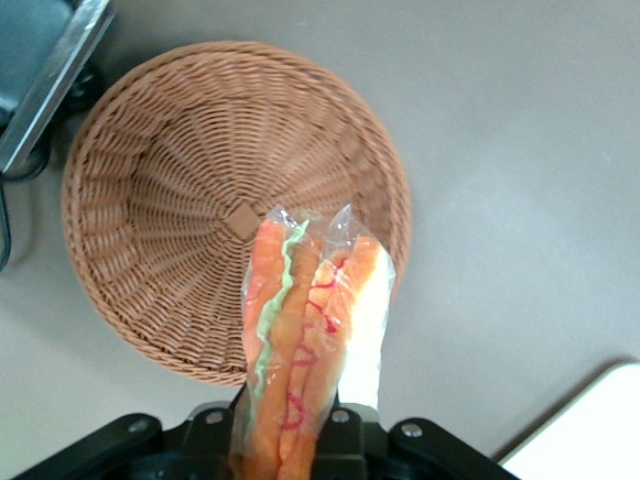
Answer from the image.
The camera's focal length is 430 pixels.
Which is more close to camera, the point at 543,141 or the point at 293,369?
point at 293,369
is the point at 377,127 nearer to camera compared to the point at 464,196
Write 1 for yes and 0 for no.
1
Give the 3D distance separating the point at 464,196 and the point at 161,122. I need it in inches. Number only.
11.1
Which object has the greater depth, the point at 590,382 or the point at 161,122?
point at 590,382
